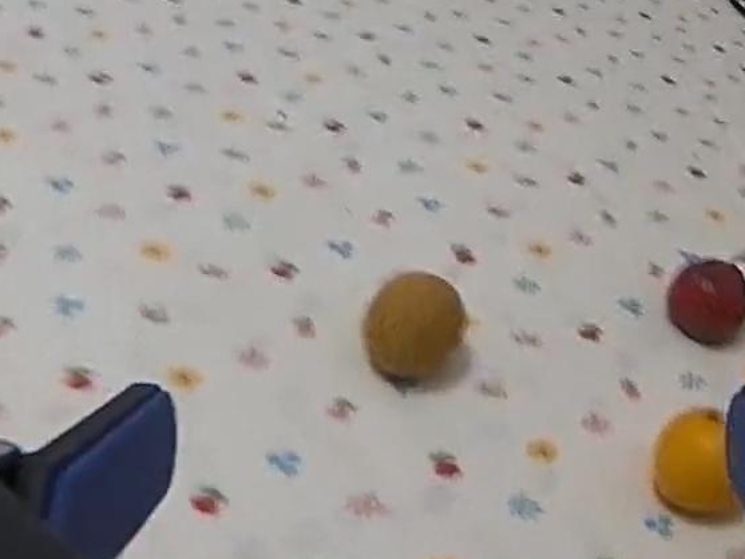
Sweeping a vertical line from the image's left edge toward its right, would it reach the small red fruit at pixel (709, 297) before the brown round fruit at pixel (415, 326)?
no

When pixel columns are numbered from the left, which object has the smaller column index, the small red fruit at pixel (709, 297) or the brown round fruit at pixel (415, 326)?
the brown round fruit

